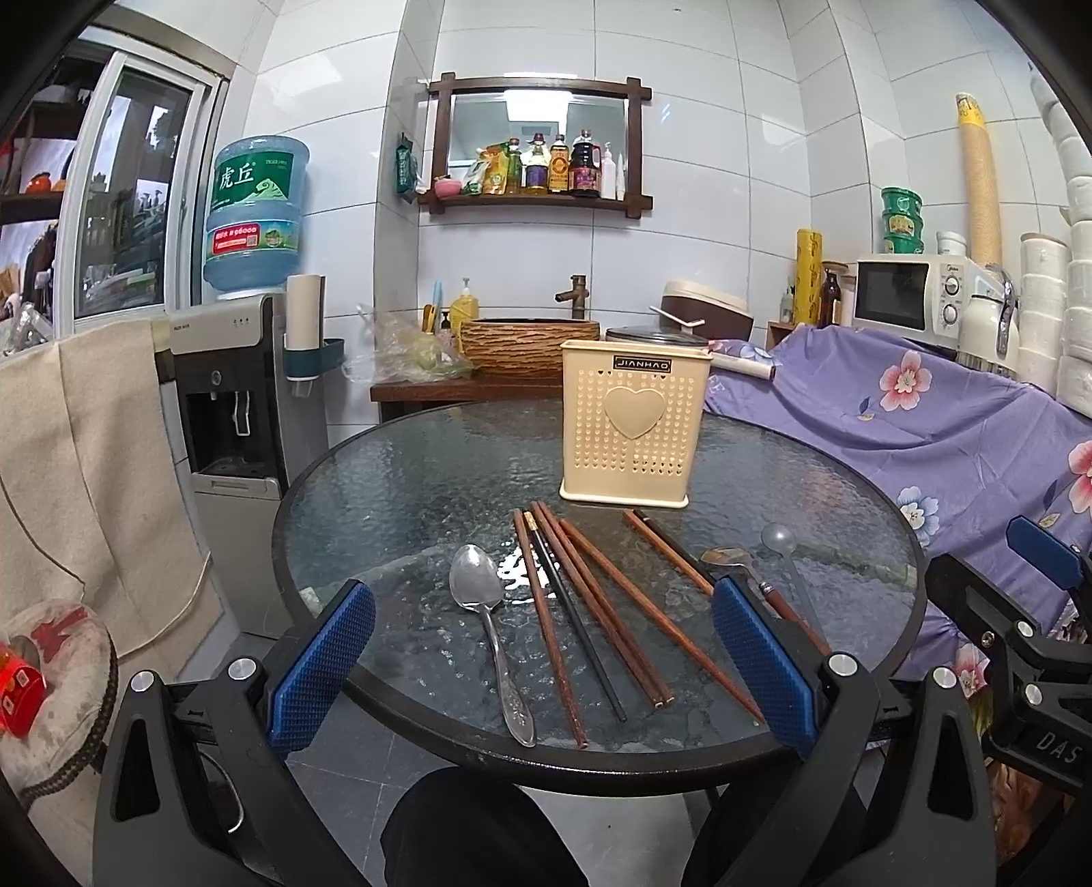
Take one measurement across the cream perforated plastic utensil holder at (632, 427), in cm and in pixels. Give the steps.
True size ≈ 13.1 cm
Opposite edges: (564, 419), (699, 428)
Apparent size = √((699 − 564)² + (428 − 419)²) = 135 px
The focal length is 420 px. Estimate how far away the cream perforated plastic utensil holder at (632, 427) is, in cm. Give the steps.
Distance from the camera = focal length × true size / apparent size = 420 × 13.1 / 135 = 40.8 cm
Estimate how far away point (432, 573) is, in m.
0.306
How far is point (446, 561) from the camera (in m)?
0.323
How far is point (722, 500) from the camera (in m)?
0.436
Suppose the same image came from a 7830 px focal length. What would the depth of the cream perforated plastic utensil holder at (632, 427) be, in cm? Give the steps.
Distance from the camera = focal length × true size / apparent size = 7830 × 13.1 / 135 = 759.8 cm
